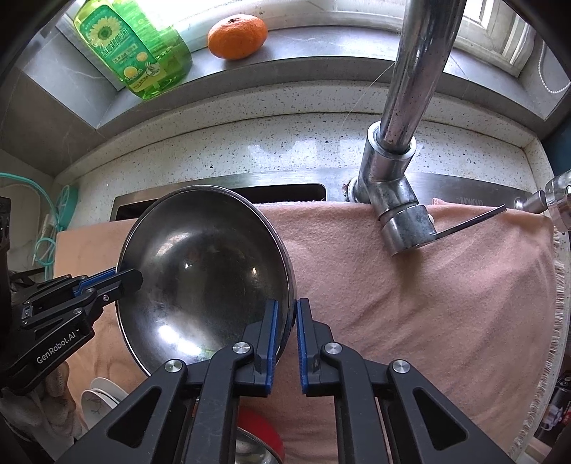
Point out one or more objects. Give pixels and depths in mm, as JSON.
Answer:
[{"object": "tap", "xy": [397, 185], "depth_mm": 148}, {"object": "pink towel", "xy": [410, 285], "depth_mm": 164}]

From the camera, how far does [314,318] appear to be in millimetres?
176

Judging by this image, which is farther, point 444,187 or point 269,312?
point 444,187

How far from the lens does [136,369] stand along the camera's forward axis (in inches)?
7.67

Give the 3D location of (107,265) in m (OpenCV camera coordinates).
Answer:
(-0.252, 0.025, 0.233)

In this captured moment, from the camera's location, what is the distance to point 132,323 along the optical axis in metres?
0.140

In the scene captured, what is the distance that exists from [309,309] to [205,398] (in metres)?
0.069

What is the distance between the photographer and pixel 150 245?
15.8cm

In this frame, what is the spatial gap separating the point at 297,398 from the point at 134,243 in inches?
7.60

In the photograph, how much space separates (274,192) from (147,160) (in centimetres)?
25.2

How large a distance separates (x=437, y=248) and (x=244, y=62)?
0.966ft

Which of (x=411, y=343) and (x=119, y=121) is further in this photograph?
(x=119, y=121)

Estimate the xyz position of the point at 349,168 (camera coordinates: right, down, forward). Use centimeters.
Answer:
(7.2, -9.1, 23.4)

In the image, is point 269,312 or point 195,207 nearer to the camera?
point 269,312

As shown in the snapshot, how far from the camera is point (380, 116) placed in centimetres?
24.3

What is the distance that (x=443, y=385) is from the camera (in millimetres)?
137

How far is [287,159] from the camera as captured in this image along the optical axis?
252 mm

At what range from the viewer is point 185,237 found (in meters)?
0.163
